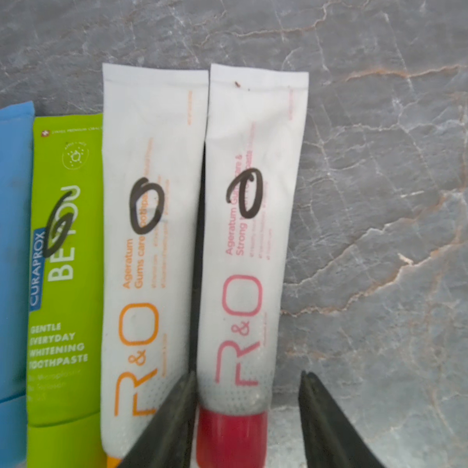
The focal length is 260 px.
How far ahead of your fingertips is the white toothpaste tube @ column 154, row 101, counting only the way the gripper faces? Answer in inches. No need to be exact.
3

